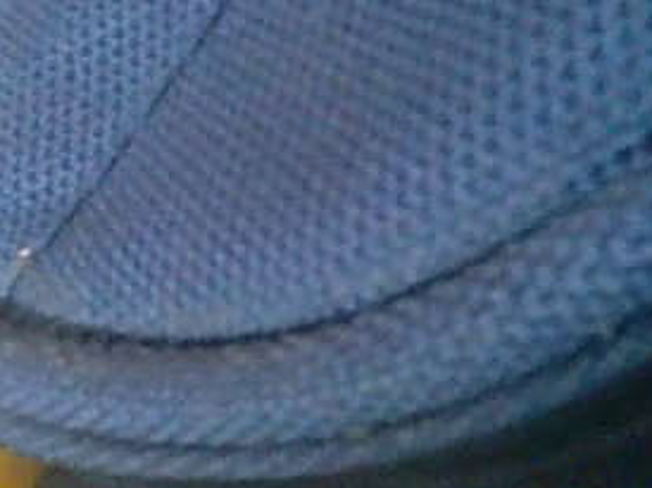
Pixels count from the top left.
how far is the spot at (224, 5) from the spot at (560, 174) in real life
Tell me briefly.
~4.0 cm
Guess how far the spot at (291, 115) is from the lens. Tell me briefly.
Close to 9.2 cm.
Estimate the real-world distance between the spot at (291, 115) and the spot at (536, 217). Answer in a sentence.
It comes to 2.7 cm.
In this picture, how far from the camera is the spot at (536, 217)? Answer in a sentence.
Its depth is about 7.9 cm.
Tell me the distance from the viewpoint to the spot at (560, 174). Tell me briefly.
Estimated at 7.9 cm.
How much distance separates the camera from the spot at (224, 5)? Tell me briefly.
9.7 cm.
